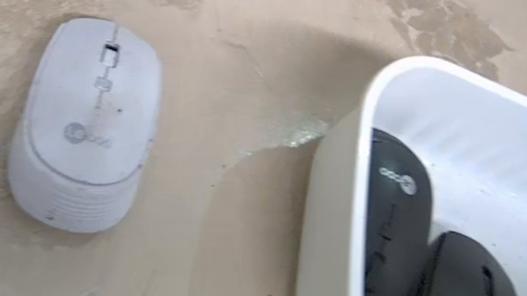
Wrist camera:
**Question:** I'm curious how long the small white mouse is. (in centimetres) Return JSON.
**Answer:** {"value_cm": 9.4}

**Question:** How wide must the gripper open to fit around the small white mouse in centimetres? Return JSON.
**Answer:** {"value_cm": 5.5}

